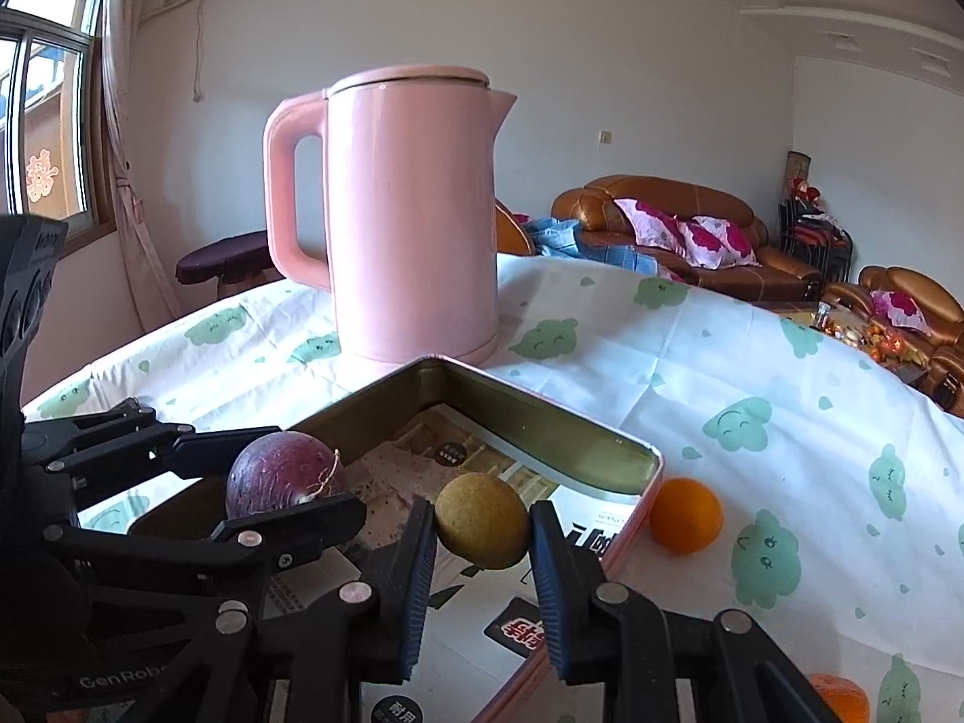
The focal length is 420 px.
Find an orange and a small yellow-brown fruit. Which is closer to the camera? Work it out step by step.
Orange: at (686, 512), depth ~ 17.2 cm
Small yellow-brown fruit: at (483, 525), depth ~ 10.6 cm
Compare the depths: 10.6 < 17.2
Answer: small yellow-brown fruit
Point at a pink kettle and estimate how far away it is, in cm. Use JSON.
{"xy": [407, 270], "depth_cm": 27.7}
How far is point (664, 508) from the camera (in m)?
0.179
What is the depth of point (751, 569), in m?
0.167
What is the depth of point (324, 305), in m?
0.406
